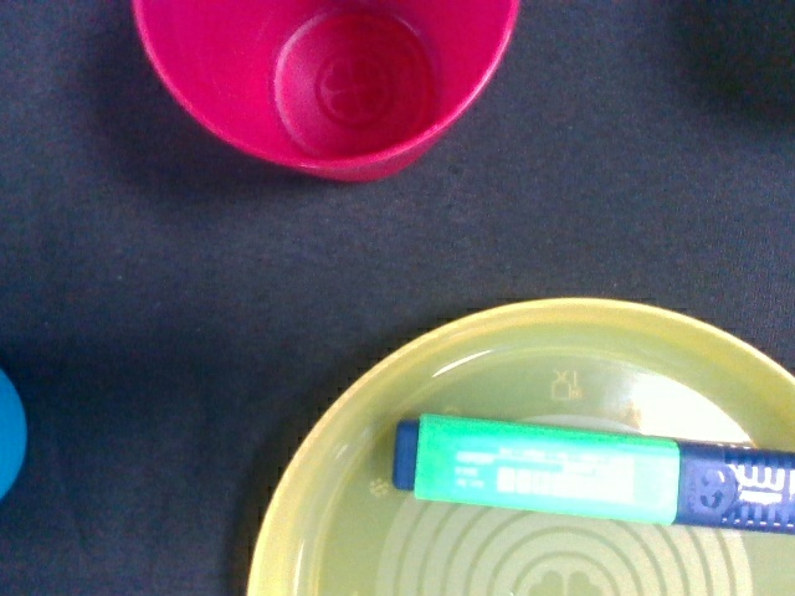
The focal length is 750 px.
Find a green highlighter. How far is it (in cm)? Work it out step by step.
Position in the image: (548, 471)
Edges: (591, 517), (600, 432)
Apparent size = √((600 - 591)² + (517 - 432)²) = 85 px
Actual size ≈ 2.4 cm
Distance = focal length · actual size / apparent size = 750 · 2.4 / 85 = 21.2 cm
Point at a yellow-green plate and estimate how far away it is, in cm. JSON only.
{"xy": [373, 447], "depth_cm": 23.1}
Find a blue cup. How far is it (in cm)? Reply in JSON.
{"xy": [6, 436], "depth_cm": 21.7}
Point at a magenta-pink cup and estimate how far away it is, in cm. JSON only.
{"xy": [328, 75], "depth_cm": 23.3}
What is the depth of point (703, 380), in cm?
22.8
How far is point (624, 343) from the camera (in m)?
0.228
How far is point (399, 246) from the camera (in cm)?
23.5
